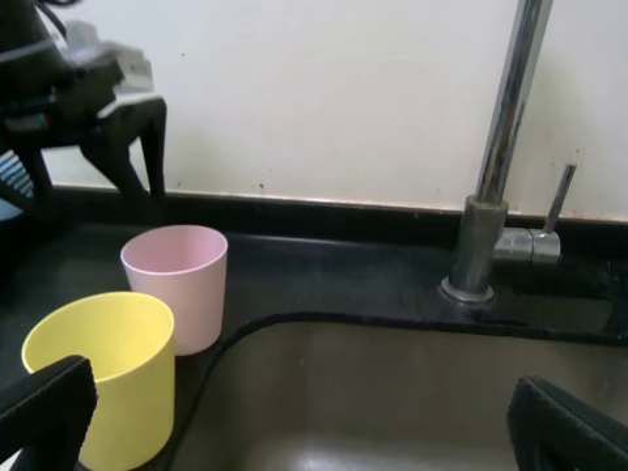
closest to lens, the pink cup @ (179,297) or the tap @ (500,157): The pink cup.
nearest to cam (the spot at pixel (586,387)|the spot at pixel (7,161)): The spot at pixel (7,161).
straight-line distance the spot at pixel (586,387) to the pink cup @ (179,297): 345 millimetres.
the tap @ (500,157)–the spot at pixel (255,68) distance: 252 millimetres.
